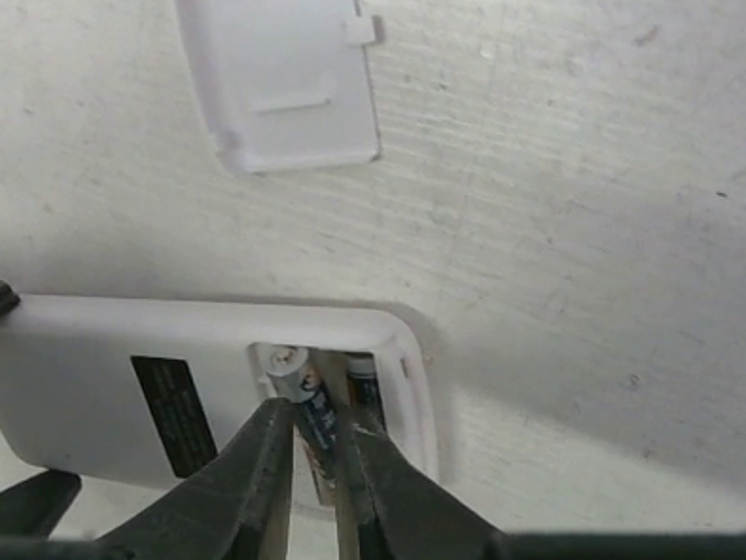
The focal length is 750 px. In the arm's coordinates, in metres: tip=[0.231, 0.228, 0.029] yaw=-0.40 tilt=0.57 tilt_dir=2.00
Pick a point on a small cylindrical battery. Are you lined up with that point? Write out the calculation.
Small cylindrical battery: pixel (360, 366)
Going straight down, the gripper lands at: (336, 389)
Error right in the picture ≈ 0.005 m
Error up in the picture ≈ 0.005 m
Picture right, in the arm's axes = (cos(yaw), sin(yaw)) = (cos(-0.40), sin(-0.40)) = (0.921, -0.389)
Picture up, in the arm's axes = (-sin(yaw), cos(yaw)) = (0.389, 0.921)
Move = error right × picture right + error up × picture up = 0.005 × (0.921, -0.389) + 0.005 × (0.389, 0.921) = (0.007, 0.003) m
Target = tip + move = (0.231, 0.228) + (0.007, 0.003) = (0.238, 0.231) m
Distance to move = √(0.007² + 0.003²) = 0.008 m
Lined up (within 0.02 m)? 0.008 < 0.02, so yes
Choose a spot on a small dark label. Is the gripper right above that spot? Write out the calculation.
Small dark label: pixel (167, 385)
Going straight down, the gripper lands at: (336, 389)
Error right in the picture ≈ -0.042 m
Error up in the picture ≈ -0.009 m
Picture right, in the arm's axes = (cos(yaw), sin(yaw)) = (cos(-0.40), sin(-0.40)) = (0.921, -0.389)
Picture up, in the arm's axes = (-sin(yaw), cos(yaw)) = (0.389, 0.921)
Move = error right × picture right + error up × picture up = -0.042 × (0.921, -0.389) + (-0.009) × (0.389, 0.921) = (-0.042, 0.008) m
Target = tip + move = (0.231, 0.228) + (-0.042, 0.008) = (0.189, 0.236) m
Distance to move = √((-0.042)² + 0.008²) = 0.043 m
Lined up (within 0.02 m)? 0.043 ≥ 0.02, so no
